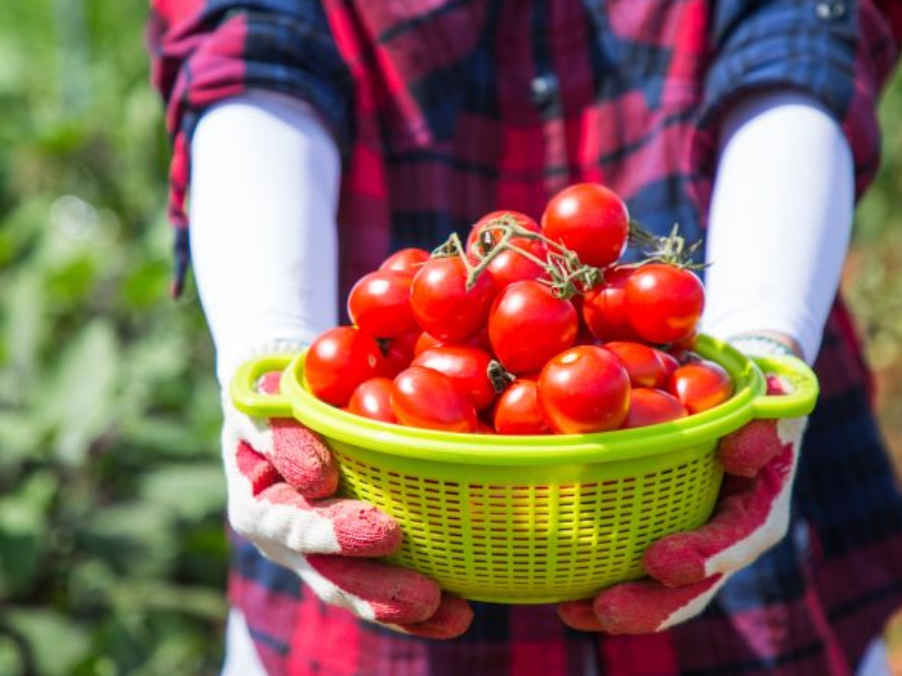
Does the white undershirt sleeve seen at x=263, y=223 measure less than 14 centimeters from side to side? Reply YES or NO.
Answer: YES
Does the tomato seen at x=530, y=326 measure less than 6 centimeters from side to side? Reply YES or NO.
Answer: YES
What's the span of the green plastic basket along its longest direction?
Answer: 26.6 centimeters
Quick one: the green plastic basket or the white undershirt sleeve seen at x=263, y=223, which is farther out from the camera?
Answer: The white undershirt sleeve
